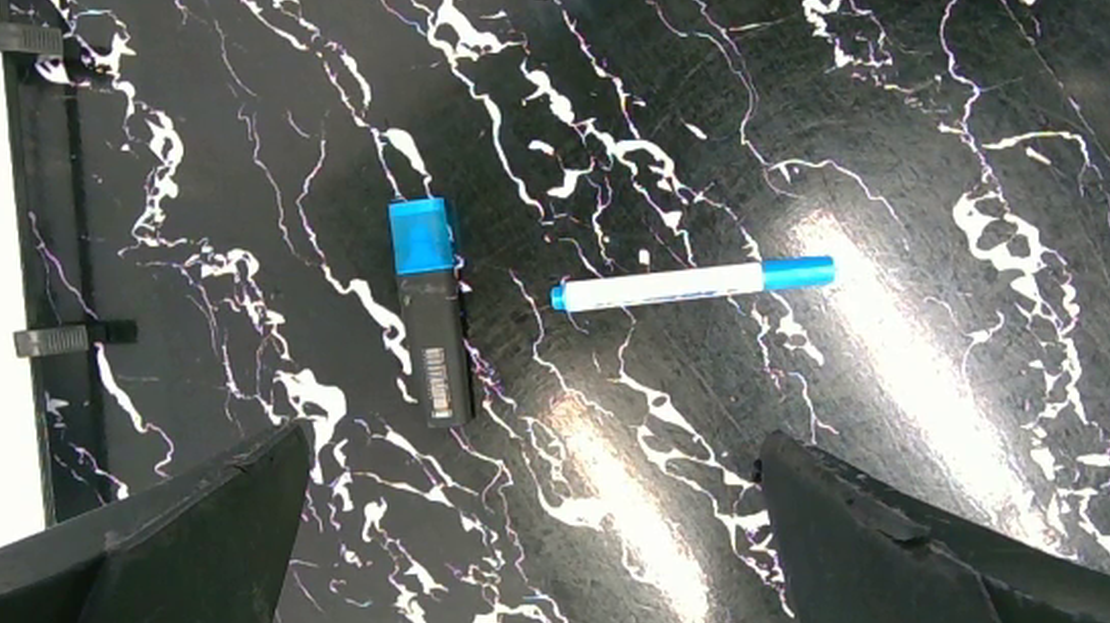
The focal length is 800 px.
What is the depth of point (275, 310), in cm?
39.1
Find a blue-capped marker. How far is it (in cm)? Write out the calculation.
Position in the image: (783, 273)
Opposite edges: (550, 298), (834, 269)
Size in the image = sqrt((834 - 550)**2 + (298 - 269)**2) = 285 px
Real size ~ 12.4 cm
Distance from the camera = focal length * real size / size in the image = 800 * 12.4 / 285 = 34.8 cm
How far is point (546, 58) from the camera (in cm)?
35.8
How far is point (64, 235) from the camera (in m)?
0.41
